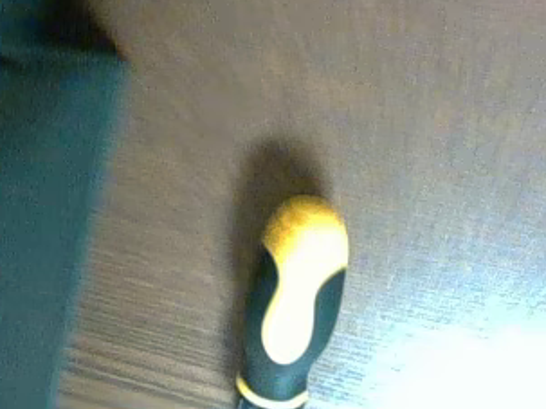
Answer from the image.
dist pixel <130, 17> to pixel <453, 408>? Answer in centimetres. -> 17.4 centimeters
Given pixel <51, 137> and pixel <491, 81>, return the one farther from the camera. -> Pixel <491, 81>
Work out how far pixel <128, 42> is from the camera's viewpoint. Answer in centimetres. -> 18.7 centimeters
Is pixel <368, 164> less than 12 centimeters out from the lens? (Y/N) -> N
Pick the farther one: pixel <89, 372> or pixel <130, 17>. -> Pixel <89, 372>
